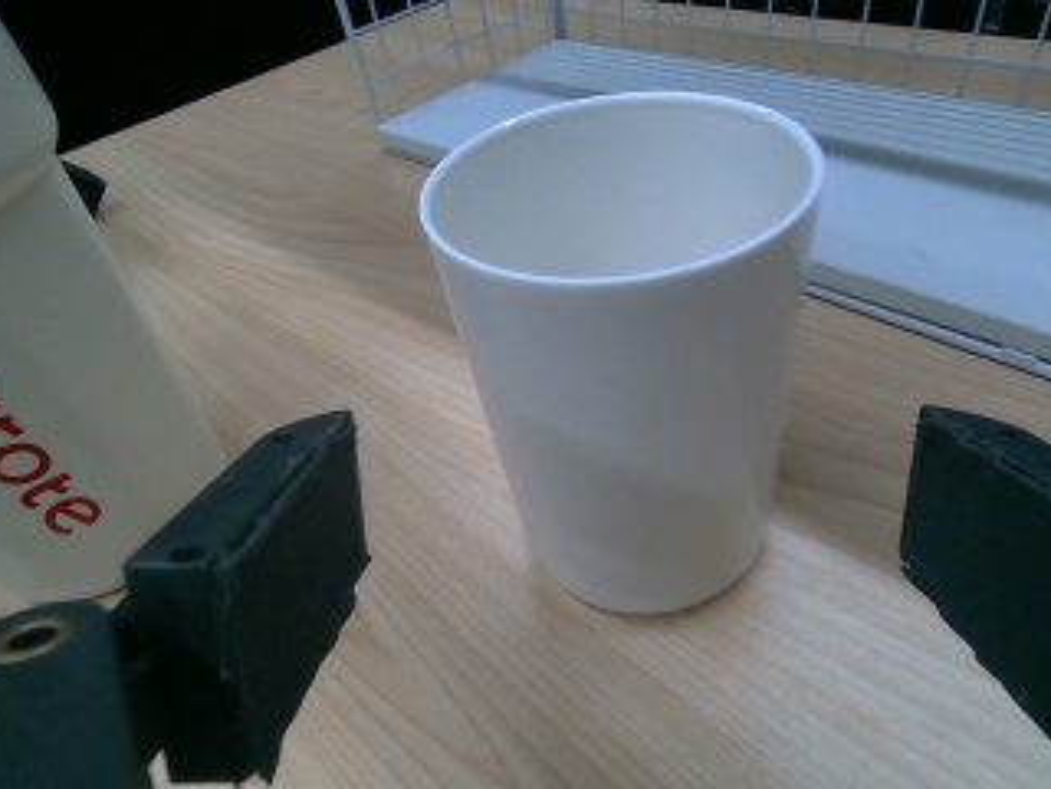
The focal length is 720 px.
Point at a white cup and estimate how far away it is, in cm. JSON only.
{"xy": [622, 208], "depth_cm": 17.5}
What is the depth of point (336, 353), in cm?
27.3
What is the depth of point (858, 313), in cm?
25.0
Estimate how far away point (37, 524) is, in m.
0.181
